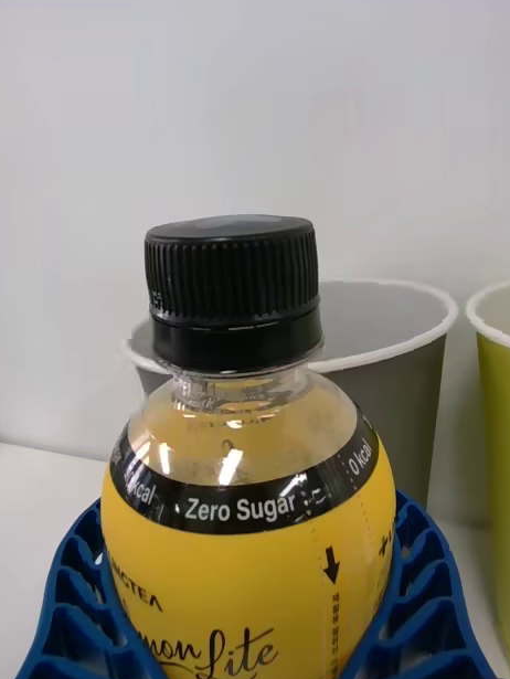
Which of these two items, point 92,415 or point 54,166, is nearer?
point 54,166

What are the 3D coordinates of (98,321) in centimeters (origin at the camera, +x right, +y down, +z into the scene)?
(-17.5, -2.0, 48.5)

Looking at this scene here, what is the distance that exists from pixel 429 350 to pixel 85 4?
394mm

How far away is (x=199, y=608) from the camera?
0.083 metres

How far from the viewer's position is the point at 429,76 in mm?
286

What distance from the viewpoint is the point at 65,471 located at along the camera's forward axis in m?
0.551

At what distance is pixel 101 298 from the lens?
1.545 ft

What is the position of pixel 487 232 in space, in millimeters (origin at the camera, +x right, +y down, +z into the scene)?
(163, -75, 303)

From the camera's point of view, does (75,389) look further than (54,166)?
Yes

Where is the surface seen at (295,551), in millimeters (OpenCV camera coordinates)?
(8, 41, 82)

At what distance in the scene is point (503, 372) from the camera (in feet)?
0.666

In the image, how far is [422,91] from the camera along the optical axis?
11.45 inches

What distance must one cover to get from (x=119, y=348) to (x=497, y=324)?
378 millimetres

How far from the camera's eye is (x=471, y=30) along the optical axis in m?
0.271

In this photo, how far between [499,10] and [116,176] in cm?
31.8

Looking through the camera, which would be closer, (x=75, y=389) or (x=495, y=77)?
(x=495, y=77)

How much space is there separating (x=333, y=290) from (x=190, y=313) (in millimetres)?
270

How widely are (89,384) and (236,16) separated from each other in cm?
41.0

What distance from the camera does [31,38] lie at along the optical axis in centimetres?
38.8

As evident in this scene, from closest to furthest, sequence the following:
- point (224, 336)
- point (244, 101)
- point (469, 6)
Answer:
point (224, 336) → point (469, 6) → point (244, 101)

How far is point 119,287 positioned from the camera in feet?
1.492

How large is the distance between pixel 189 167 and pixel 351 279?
0.565ft

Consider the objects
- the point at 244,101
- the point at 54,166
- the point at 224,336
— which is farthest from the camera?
the point at 54,166
